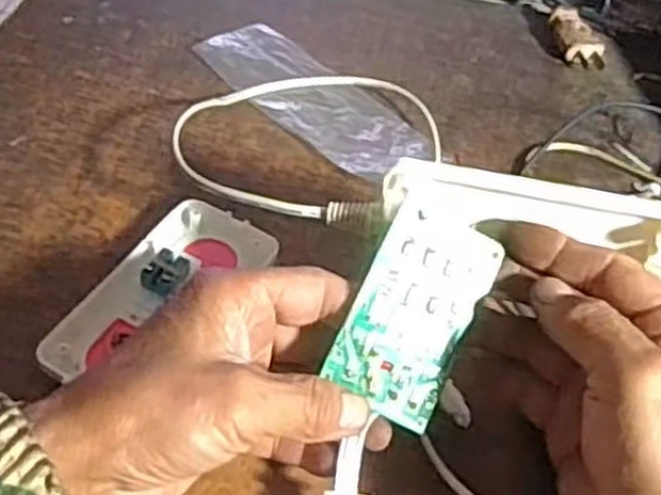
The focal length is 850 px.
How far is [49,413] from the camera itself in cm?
29.4

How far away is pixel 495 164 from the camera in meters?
0.53

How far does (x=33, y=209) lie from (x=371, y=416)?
0.743 ft

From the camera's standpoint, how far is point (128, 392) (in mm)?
297

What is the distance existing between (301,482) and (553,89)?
0.35 m

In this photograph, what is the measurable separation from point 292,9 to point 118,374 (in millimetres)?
388

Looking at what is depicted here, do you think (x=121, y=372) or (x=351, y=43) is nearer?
(x=121, y=372)

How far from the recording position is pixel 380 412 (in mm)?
350

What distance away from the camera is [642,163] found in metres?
0.55

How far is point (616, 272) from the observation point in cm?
34.1

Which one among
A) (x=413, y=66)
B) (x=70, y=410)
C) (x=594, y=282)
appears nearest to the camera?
(x=70, y=410)

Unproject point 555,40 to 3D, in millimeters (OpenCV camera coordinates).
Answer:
(162, -149, 615)

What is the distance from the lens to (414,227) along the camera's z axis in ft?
1.17

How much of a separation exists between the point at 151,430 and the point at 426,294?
127 millimetres

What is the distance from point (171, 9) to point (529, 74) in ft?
0.85

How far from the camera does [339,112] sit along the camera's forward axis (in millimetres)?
542

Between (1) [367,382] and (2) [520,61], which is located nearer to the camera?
(1) [367,382]

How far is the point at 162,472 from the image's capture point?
297mm

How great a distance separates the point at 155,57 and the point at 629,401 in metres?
0.39

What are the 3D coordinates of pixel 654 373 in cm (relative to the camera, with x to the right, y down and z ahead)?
(11.0, 4.3, 30.0)

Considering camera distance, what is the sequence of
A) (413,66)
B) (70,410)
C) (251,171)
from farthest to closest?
(413,66) > (251,171) > (70,410)

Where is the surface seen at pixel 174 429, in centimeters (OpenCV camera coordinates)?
(-5.4, 6.2, 29.3)

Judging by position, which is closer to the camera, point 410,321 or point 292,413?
point 292,413
